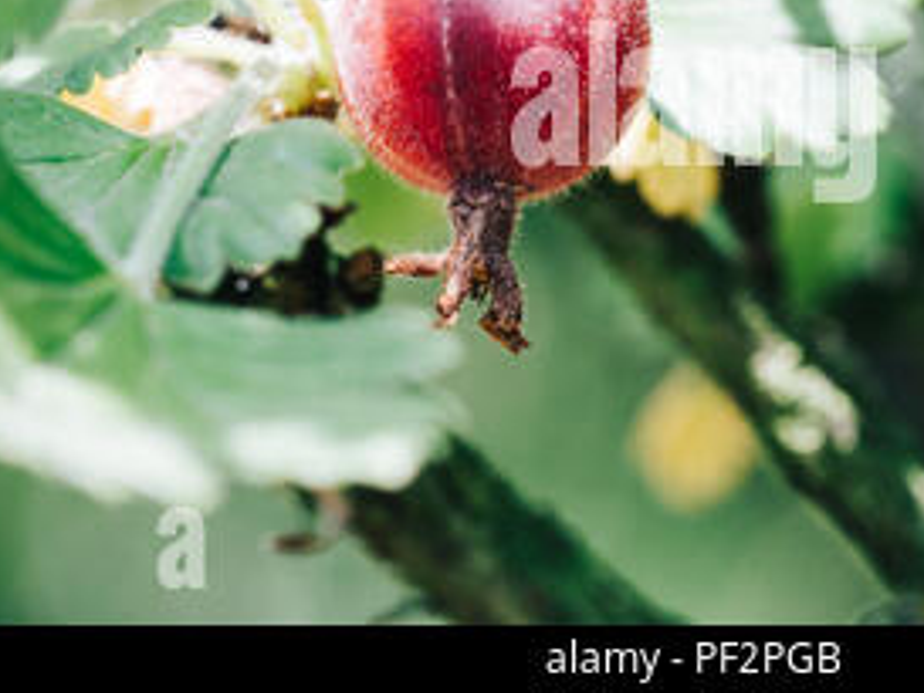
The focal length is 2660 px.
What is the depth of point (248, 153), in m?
0.158
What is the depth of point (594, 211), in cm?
21.3
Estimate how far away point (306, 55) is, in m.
0.168
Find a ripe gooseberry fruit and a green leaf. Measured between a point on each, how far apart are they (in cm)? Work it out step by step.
Ripe gooseberry fruit: at (492, 49), depth ≈ 15.5 cm
Green leaf: at (137, 170), depth ≈ 16.1 cm
Offset across the image ≈ 2.3 cm
Depth offset = 16.1 - 15.5 = 0.6 cm
Total distance = √(offset across the image² + depth offset²) = √(2.3² + 0.6²) = 2.4 cm
